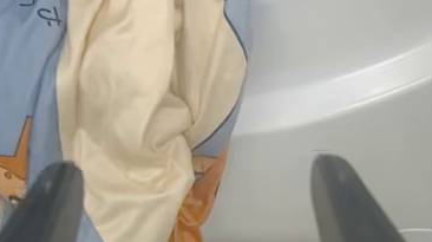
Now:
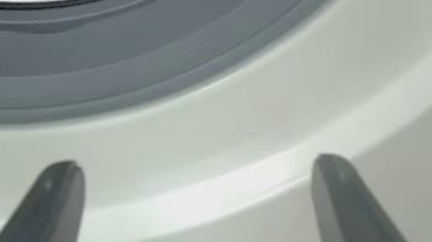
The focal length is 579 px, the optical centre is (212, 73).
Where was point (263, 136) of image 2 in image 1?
[334, 55]
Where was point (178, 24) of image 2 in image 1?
out of view
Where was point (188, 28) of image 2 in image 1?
out of view
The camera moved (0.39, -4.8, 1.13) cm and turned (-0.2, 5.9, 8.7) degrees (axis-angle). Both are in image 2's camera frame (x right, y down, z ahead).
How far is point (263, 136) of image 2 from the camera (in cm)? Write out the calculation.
Match in image 1: (334, 55)
Lens distortion: small
Without the rotation = (334, 55) rotated by (0.2, -5.9, -8.7) degrees = (269, 40)
Parallax in y = 40 - 136 = -96 px
Pixels from centre = 40 - 73 = -33 px
Depth = (focal length * move down - pixels from centre * move ahead) / parallax = (579 * (-4.8) - (-33) * 1.13) / (-96) = (-2779.2 - (-37.29)) / (-96) = -2741.91 / (-96) = 28.6 cm
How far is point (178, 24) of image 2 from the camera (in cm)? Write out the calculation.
Match in image 1: out of view, so can't triangulate
Depth ≈ 24.2 cm
